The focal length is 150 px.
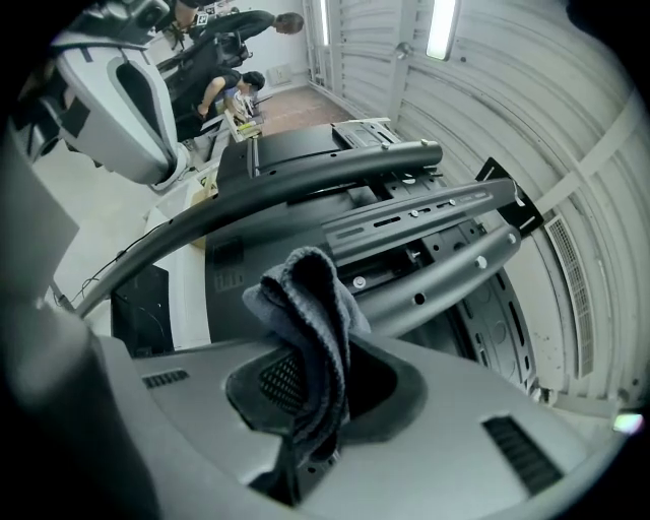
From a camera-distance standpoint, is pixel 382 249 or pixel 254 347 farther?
pixel 382 249

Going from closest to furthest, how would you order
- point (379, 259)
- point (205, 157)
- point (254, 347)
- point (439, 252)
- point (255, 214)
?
point (254, 347) → point (439, 252) → point (379, 259) → point (255, 214) → point (205, 157)

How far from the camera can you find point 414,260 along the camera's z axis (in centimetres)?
19.6

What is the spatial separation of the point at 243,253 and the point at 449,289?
29.0 cm

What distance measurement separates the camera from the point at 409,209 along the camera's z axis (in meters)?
0.212

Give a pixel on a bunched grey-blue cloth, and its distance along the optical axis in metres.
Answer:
(310, 300), 0.076 metres

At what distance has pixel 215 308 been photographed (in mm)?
203

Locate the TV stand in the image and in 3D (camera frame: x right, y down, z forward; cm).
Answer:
(428, 218), at (15.0, -5.4, 20.5)

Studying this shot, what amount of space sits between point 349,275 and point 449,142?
2.070 meters

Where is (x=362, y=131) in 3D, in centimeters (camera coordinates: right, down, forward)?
(8.7, -32.1, 33.1)

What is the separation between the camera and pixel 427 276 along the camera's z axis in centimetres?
13.5

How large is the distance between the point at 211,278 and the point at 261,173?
1.052 feet

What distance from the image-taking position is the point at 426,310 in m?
0.118

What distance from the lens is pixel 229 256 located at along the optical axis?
0.789 feet

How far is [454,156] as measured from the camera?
4.027 feet

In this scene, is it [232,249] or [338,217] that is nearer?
[338,217]

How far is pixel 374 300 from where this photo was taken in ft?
0.427

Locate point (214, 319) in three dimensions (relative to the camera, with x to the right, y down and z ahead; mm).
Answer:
(-176, 100, 196)

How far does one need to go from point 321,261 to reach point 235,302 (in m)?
0.203
